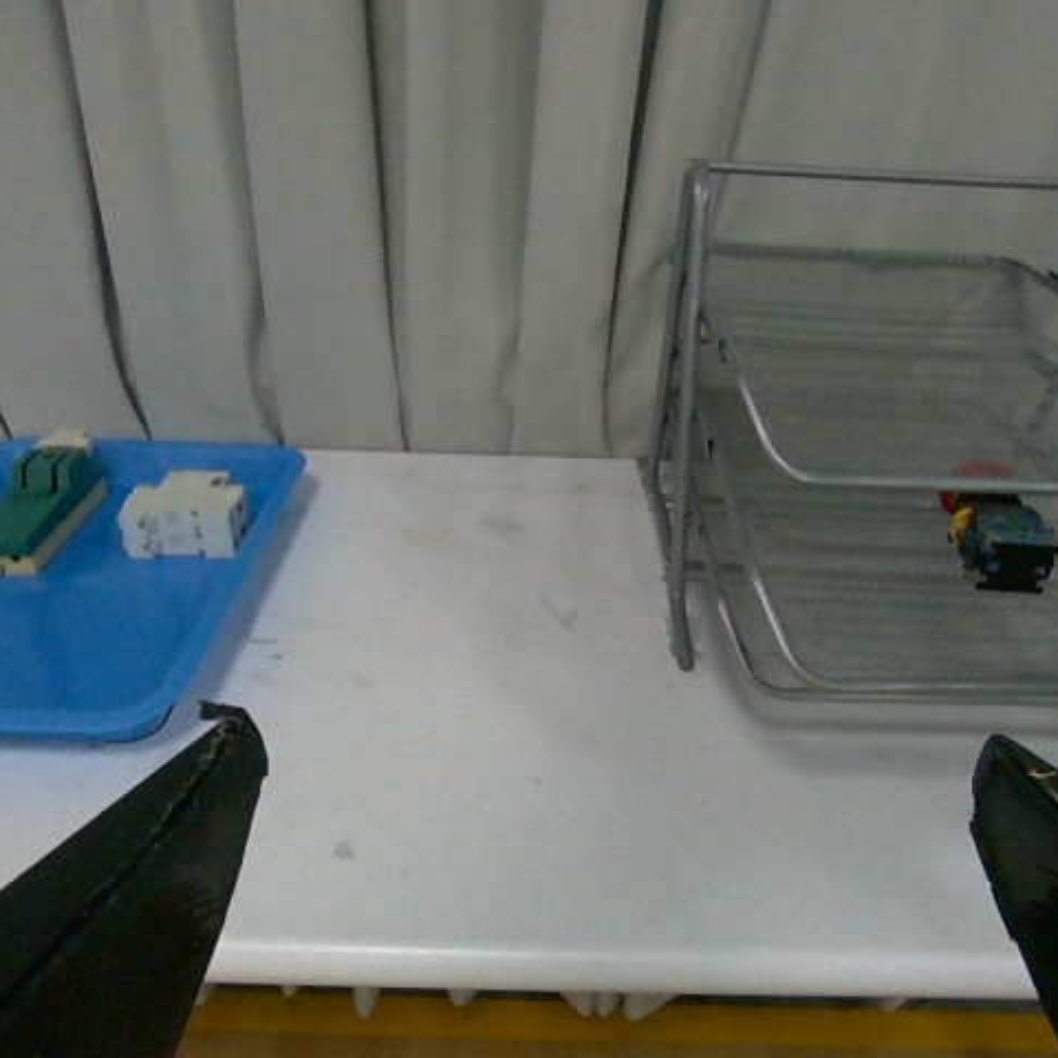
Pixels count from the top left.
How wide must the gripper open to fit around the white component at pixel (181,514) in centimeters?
about 8.7 centimeters
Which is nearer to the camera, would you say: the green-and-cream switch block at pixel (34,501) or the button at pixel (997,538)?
the button
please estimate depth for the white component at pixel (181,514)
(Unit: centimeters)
about 61.1 centimeters
